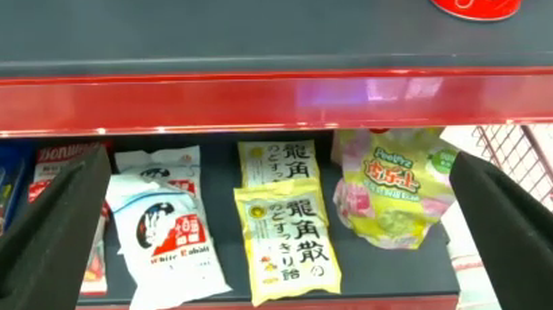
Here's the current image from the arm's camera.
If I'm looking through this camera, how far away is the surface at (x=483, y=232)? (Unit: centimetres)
11.8 cm

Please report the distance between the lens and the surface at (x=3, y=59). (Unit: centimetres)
27.0 cm

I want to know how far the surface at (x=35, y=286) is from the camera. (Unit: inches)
3.1 in

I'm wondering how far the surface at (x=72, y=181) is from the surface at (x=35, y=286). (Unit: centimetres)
3.4 cm

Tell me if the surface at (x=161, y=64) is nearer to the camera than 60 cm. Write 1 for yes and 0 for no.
1

